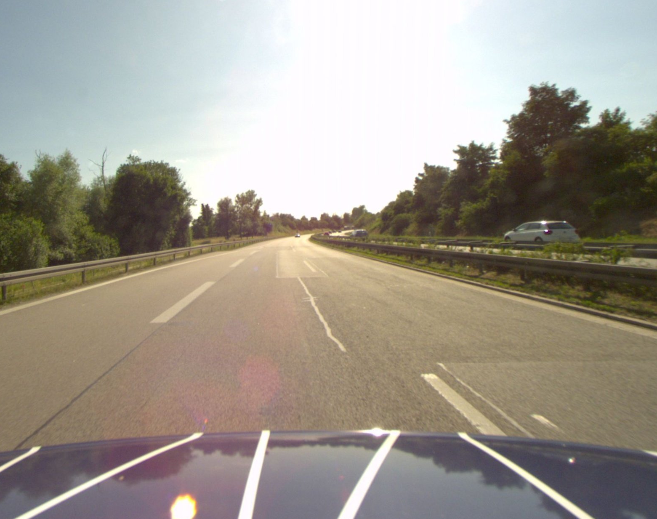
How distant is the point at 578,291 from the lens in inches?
363

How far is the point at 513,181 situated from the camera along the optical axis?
139ft

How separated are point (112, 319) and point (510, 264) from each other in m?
9.46

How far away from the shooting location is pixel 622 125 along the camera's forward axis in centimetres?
3719

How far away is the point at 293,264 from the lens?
2020 centimetres

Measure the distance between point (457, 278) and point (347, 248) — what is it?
2047 cm

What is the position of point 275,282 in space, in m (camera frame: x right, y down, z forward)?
(-1.88, 0.78, 12.88)

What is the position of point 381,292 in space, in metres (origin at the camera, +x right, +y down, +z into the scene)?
(1.32, 0.87, 10.87)

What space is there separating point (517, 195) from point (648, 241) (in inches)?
1103

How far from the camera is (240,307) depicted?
8.61 m

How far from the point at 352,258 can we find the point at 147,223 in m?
35.0

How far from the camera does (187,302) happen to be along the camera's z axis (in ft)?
30.1

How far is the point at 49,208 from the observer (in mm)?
35646

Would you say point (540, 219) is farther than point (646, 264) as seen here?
Yes

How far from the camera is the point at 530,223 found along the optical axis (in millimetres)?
41038

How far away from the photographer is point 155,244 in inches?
2040

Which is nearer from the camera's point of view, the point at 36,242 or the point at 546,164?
the point at 36,242

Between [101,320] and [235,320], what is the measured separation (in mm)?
2857

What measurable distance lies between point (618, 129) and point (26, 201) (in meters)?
52.2

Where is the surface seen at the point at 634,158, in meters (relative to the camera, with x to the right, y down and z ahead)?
(23.36, -8.01, 33.99)

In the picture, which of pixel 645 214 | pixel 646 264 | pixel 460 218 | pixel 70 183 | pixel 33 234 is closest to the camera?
pixel 646 264

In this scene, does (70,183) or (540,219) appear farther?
(540,219)

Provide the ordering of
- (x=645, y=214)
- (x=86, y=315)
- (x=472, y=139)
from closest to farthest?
(x=86, y=315) < (x=645, y=214) < (x=472, y=139)
